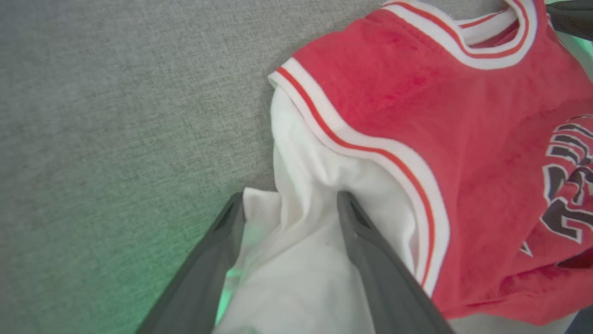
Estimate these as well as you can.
Need depth of the spot at <265, 155> from the camera. I need it in inches.
It's about 4.4 inches away.
Please report the distance between the lens and the spot at <264, 97>. I need it in inches.
It's about 4.5 inches away.
Check if the spot at <156, 212> is closer to camera than the spot at <246, 21>.
yes
What's the length of the vector from the spot at <265, 155> to the spot at <107, 194>? I need it in inches.
Estimated: 2.6 inches.
what depth is the spot at <198, 193> at
I need it in inches.
Roughly 3.9 inches.
